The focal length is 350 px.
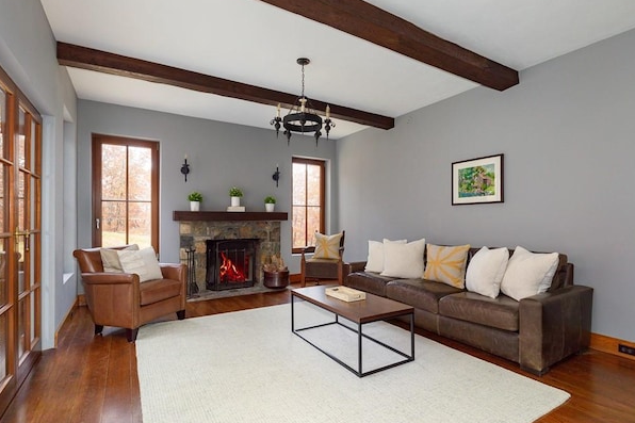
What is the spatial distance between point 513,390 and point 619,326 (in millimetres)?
1450

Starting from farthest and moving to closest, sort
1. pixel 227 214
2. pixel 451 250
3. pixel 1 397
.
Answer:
pixel 227 214
pixel 451 250
pixel 1 397

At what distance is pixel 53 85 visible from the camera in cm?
310

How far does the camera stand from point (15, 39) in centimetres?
202

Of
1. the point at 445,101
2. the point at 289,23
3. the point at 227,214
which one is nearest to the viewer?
the point at 289,23

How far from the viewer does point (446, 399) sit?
2.18 meters

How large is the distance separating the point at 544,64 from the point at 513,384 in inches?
119

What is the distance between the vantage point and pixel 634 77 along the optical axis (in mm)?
2874

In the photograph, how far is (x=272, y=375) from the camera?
252 cm

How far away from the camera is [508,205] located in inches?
150

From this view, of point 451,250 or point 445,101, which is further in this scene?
point 445,101

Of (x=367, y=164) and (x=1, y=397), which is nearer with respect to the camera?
(x=1, y=397)

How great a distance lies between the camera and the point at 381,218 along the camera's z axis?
5631 mm

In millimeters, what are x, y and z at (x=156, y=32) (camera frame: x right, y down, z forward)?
(-1356, -1503, 2954)

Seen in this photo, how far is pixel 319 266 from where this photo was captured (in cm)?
543

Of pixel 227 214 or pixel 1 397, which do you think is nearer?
pixel 1 397

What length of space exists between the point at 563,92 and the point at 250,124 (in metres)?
4.29

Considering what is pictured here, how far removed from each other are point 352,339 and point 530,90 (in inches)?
123

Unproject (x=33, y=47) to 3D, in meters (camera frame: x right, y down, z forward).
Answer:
(-1.93, -1.11, 2.40)

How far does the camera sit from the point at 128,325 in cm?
326

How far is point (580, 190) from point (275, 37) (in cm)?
309

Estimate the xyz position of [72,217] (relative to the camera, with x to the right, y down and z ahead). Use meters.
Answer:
(-3.07, 0.08, 4.41)

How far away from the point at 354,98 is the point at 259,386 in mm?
3572
